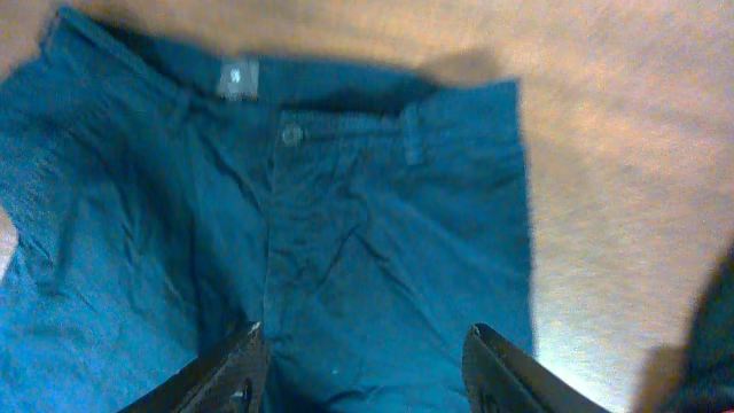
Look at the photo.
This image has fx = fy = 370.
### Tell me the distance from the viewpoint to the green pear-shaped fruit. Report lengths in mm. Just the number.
not visible

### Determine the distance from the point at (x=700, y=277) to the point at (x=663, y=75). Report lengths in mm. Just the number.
152

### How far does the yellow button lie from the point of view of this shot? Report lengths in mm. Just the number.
can't see any yellow button

